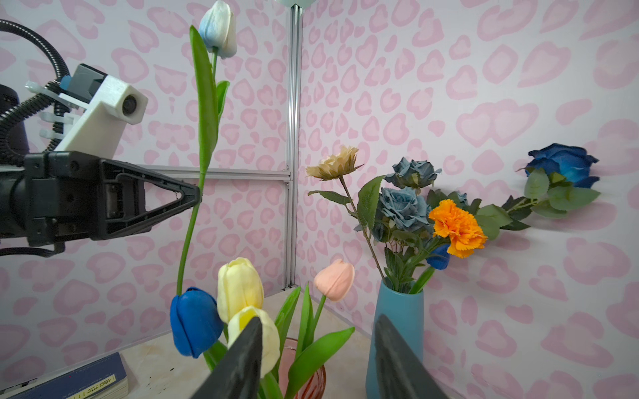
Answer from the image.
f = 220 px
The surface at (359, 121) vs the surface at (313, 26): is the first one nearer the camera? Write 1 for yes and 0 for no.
1

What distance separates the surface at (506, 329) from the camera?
40.1 cm.

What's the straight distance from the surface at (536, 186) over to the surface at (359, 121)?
41.8 cm.

